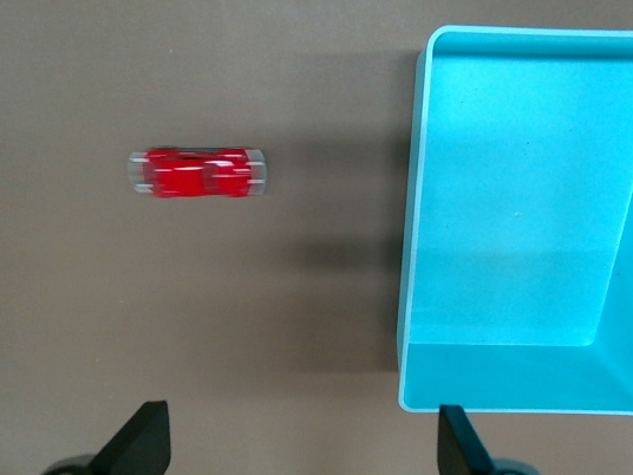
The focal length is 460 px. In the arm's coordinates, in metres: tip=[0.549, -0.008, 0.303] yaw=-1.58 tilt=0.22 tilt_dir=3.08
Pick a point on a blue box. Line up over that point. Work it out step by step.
Blue box: pixel (560, 203)
Going straight down, the gripper lands at: (327, 209)
Gap right in the image ≈ 0.230 m
Gap up in the image ≈ 0.003 m
Image right, in the arm's axes = (cos(yaw), sin(yaw)) = (cos(-1.58), sin(-1.58)) = (-0.009, -1.000)
Image up, in the arm's axes = (-sin(yaw), cos(yaw)) = (1.000, -0.009)
Move = gap right · image right + gap up · image up = 0.230 · (-0.009, -1.000) + 0.003 · (1.000, -0.009) = (0.001, -0.230) m
Target = tip + move = (0.549, -0.008) + (0.001, -0.230) = (0.550, -0.238) m
Distance to move = √(0.001² + (-0.230)²) = 0.230 m
Already lined up (within 0.02 m)? 0.230 ≥ 0.02, so no
